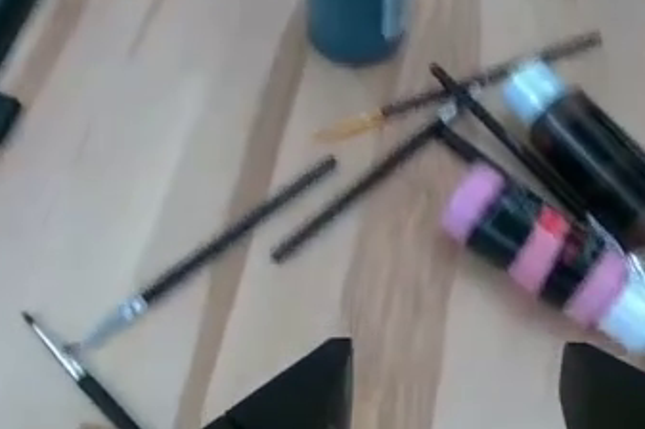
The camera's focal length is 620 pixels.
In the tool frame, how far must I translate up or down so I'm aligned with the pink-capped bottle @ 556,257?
3.0 cm down.
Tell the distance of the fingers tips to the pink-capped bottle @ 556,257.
14.8 cm.
